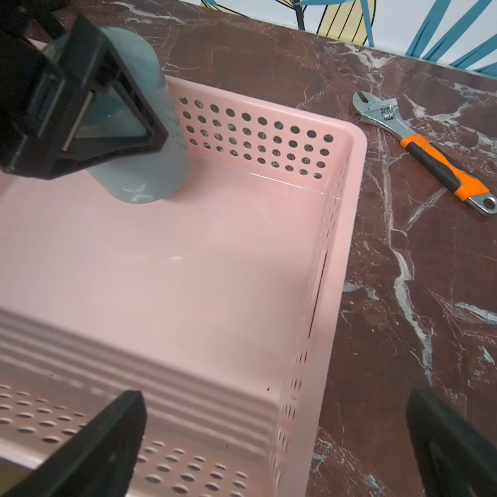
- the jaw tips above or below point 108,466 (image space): Above.
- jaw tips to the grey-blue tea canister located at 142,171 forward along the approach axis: 15 centimetres.
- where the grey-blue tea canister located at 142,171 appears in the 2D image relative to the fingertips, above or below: Above.
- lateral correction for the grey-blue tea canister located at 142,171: Left.
